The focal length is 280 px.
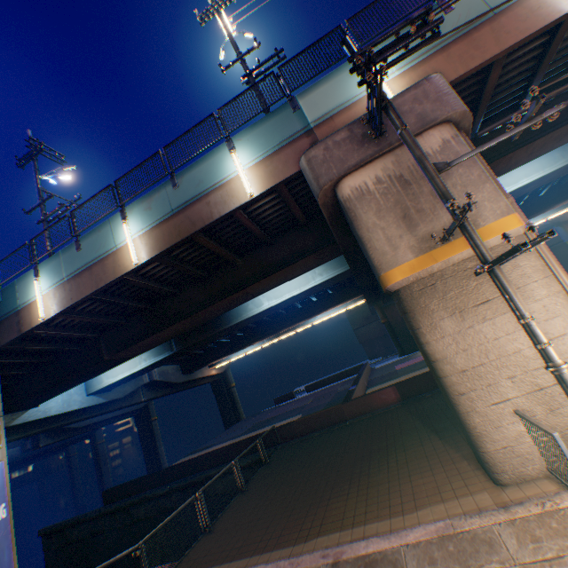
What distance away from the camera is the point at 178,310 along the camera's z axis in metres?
13.8

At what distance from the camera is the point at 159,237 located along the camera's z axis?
1041cm

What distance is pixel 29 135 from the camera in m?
15.1

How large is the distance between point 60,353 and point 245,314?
10.5 meters

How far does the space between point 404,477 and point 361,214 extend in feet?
23.1

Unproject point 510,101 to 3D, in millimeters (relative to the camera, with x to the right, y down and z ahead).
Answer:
(8122, -6532, 10172)

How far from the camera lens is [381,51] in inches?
246

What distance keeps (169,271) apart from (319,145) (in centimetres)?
795

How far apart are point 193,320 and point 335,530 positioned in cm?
1049

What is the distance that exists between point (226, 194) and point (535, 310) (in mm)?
8943

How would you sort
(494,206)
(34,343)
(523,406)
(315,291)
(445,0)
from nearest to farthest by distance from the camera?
(523,406) → (494,206) → (445,0) → (34,343) → (315,291)

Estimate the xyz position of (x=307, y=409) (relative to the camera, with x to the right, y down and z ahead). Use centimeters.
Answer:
(204, 1087, 2458)

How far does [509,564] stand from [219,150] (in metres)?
12.1

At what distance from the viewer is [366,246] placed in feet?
24.2

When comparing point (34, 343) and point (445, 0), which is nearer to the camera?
point (445, 0)

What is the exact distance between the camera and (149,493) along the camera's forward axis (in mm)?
18016

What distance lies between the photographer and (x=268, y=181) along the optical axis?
9312 mm

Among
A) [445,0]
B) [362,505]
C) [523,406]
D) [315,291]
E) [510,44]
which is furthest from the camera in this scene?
[315,291]

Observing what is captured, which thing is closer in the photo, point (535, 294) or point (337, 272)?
point (535, 294)

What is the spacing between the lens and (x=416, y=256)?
6809 mm

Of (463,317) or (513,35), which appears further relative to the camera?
(513,35)

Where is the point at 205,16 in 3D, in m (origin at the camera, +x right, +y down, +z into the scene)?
(-3.35, -11.40, 12.10)

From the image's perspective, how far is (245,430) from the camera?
2716cm
